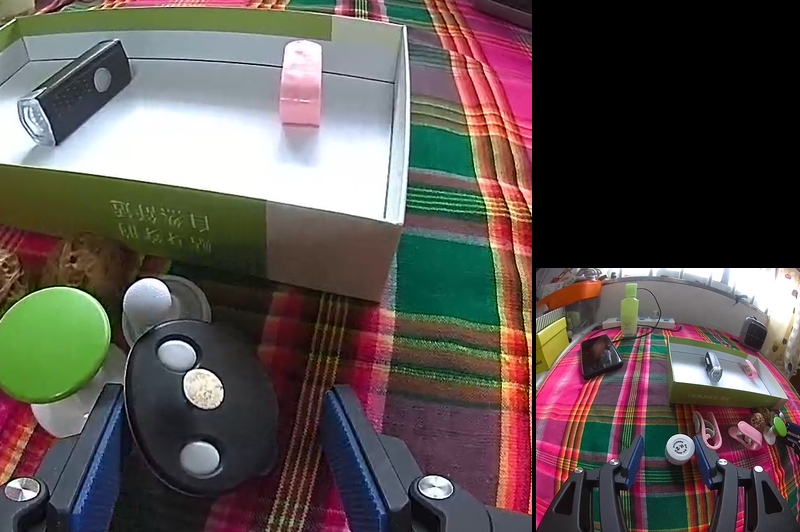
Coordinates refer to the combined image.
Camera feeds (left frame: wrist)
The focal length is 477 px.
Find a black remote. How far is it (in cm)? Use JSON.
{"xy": [200, 416], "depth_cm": 10.5}
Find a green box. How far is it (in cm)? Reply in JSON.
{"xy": [149, 216], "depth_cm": 14.6}
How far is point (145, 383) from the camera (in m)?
0.107
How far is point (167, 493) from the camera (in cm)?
11.5
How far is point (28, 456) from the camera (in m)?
0.123
